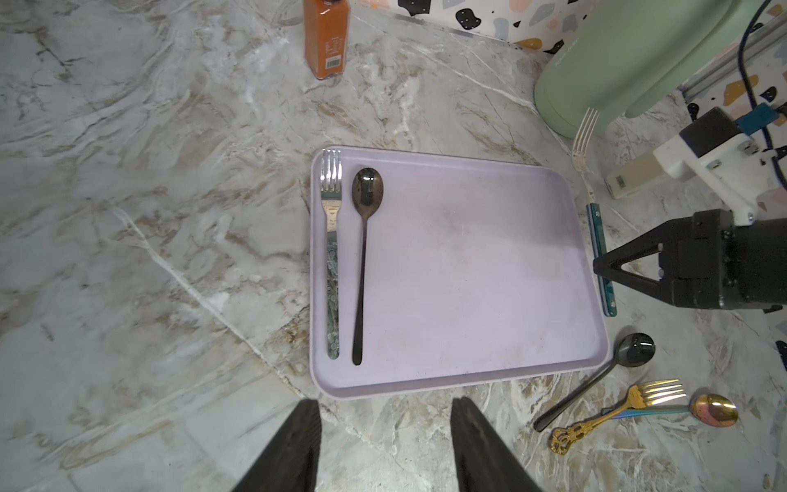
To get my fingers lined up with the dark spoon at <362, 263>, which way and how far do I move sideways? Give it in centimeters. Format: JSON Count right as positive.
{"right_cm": -3}

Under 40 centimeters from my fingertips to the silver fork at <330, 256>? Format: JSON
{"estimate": true}

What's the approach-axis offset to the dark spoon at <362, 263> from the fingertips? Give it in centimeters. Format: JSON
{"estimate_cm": 21}

